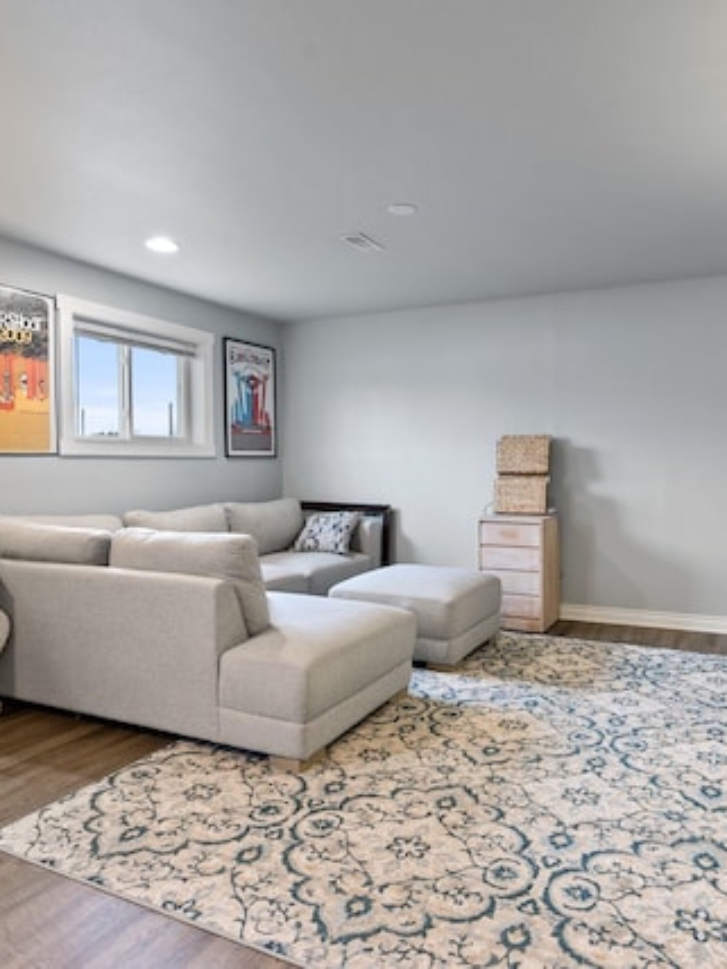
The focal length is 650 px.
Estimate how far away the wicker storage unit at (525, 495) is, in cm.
456.6
